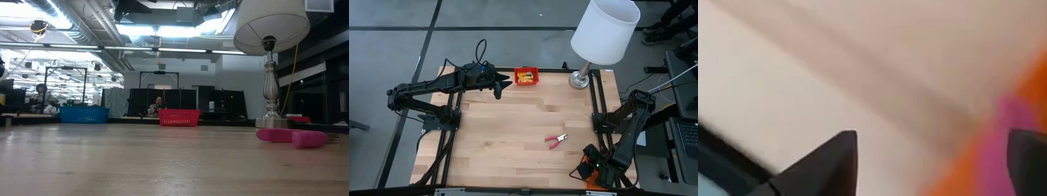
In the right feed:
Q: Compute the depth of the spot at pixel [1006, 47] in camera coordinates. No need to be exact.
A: 19 cm
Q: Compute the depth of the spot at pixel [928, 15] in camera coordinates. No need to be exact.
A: 20 cm
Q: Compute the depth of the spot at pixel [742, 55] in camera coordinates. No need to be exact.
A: 23 cm
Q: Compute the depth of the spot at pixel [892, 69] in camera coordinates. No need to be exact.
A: 21 cm
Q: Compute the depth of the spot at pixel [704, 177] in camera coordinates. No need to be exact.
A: 26 cm
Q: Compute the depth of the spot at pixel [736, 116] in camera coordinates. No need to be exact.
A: 24 cm
